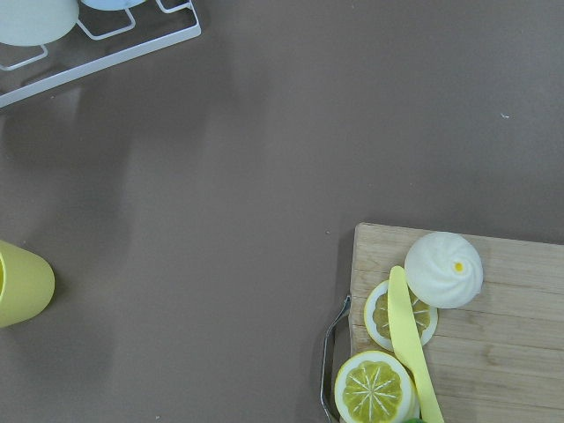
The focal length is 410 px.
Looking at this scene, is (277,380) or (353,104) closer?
(277,380)

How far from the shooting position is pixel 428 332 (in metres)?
0.324

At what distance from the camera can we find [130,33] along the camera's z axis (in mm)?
397

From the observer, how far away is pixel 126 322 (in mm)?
346

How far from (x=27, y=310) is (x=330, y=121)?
29.9 cm

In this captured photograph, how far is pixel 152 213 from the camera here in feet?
1.196

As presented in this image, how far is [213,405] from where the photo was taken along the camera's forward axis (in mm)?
333

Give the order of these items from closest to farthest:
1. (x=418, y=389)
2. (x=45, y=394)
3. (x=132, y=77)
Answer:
1. (x=418, y=389)
2. (x=45, y=394)
3. (x=132, y=77)

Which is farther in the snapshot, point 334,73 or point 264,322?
point 334,73

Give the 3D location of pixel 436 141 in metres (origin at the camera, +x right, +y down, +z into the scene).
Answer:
(0.142, -0.067, 0.378)

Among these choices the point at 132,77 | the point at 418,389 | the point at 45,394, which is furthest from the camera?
the point at 132,77

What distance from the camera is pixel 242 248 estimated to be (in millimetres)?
358

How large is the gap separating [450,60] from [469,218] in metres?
0.155

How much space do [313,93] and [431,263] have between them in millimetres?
190

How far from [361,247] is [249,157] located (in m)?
0.129

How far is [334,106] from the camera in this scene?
0.385m

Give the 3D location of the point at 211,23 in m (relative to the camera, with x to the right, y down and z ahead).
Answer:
(-0.070, -0.187, 0.402)

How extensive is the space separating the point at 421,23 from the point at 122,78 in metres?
0.295

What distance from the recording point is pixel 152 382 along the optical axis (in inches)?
13.24

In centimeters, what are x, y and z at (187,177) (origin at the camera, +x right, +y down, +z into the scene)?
(-8.6, -3.3, 37.1)

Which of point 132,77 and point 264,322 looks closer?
point 264,322

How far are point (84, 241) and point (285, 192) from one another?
0.599ft

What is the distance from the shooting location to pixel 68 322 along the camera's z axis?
346 millimetres
